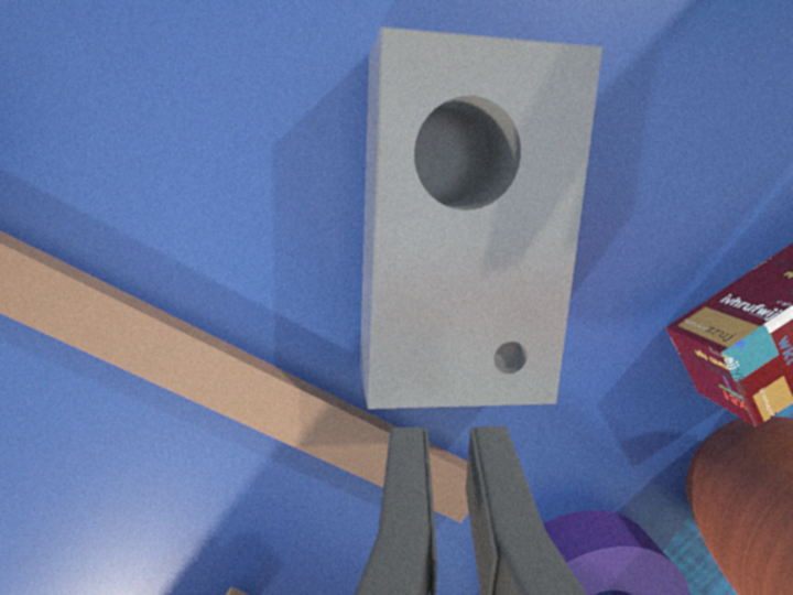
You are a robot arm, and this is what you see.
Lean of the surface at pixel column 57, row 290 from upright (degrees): 90
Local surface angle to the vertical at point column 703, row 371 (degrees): 0
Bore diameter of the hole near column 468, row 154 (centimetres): 2.7
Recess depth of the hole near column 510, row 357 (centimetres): 0.4
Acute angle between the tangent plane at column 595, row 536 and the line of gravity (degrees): 0
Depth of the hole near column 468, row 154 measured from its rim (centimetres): 2.5
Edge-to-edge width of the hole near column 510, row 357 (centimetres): 0.9
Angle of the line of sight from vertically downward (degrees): 16
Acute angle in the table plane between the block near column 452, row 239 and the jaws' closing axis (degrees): 86
